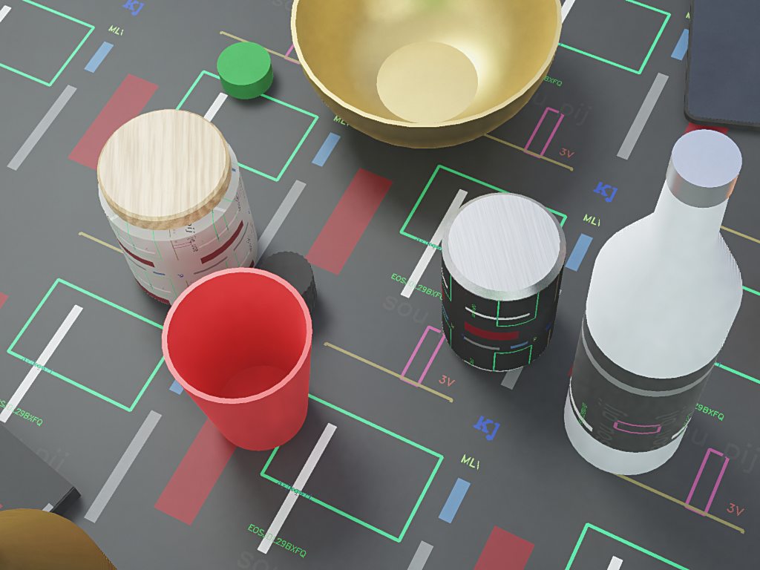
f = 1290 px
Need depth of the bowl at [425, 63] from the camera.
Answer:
From the viewpoint of this photo, the bowl at [425, 63] is 96.1 centimeters away.
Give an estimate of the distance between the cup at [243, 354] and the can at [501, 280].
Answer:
Measured point to point, the cup at [243, 354] and the can at [501, 280] are 18.6 centimeters apart.
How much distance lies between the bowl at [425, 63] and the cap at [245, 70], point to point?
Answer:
From the bowl at [425, 63] to the cap at [245, 70] it is 13.4 centimeters.
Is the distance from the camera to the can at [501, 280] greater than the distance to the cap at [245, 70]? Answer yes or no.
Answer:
No.
